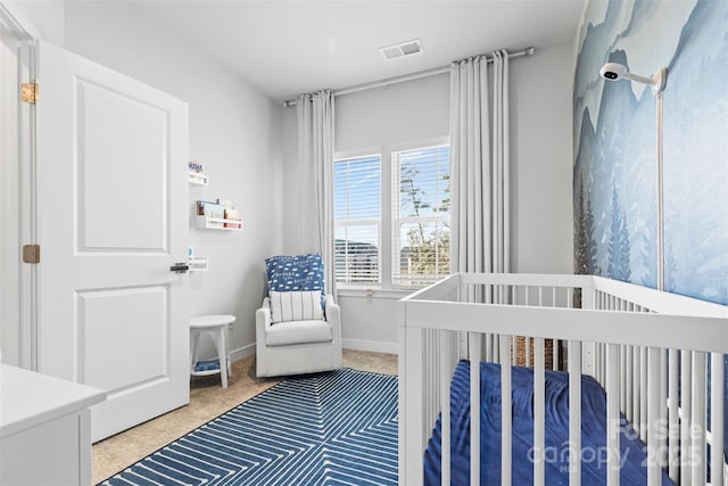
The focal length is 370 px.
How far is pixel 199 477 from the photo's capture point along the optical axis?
1.57 metres

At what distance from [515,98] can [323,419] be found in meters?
2.75

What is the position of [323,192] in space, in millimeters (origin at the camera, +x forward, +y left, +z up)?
(3586, 391, 485)

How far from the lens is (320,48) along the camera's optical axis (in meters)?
2.85

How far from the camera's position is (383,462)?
1.68 m

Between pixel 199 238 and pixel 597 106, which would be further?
pixel 199 238

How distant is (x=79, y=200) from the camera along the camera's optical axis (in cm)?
182

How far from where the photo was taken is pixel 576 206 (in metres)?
2.60

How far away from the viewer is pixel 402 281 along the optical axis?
136 inches

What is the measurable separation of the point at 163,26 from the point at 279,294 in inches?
83.4

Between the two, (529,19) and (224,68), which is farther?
(224,68)

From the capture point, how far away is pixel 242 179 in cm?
334

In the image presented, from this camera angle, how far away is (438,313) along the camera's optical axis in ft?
3.06

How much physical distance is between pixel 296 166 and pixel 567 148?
2473 millimetres

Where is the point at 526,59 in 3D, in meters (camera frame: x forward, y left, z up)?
(2.96, -1.29, 1.46)

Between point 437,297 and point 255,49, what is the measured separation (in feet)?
8.16

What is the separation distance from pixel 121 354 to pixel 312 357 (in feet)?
4.03

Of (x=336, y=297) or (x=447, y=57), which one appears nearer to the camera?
(x=447, y=57)

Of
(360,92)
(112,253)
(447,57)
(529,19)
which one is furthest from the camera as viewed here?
(360,92)

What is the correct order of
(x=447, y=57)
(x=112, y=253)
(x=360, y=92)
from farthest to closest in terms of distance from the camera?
(x=360, y=92) → (x=447, y=57) → (x=112, y=253)

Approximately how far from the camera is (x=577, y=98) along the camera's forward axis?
2.55 meters

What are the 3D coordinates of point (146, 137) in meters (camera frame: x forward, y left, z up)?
(2.13, 1.25, 0.61)

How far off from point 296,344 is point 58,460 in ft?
7.10
